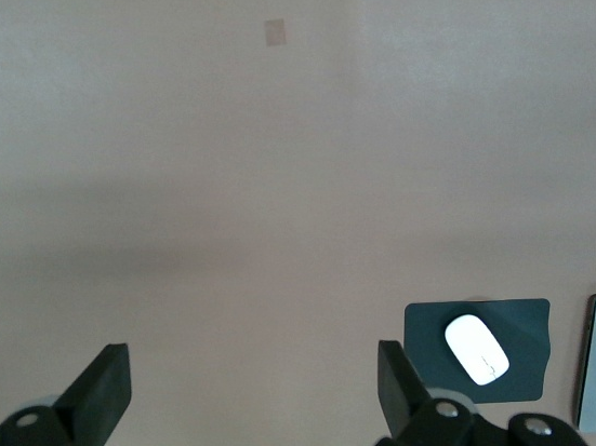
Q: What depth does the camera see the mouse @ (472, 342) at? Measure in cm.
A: Measured from the camera, the mouse @ (472, 342) is 56 cm away.
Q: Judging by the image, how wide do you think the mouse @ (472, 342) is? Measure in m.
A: A grasp on the mouse @ (472, 342) requires a jaw opening of about 0.06 m.
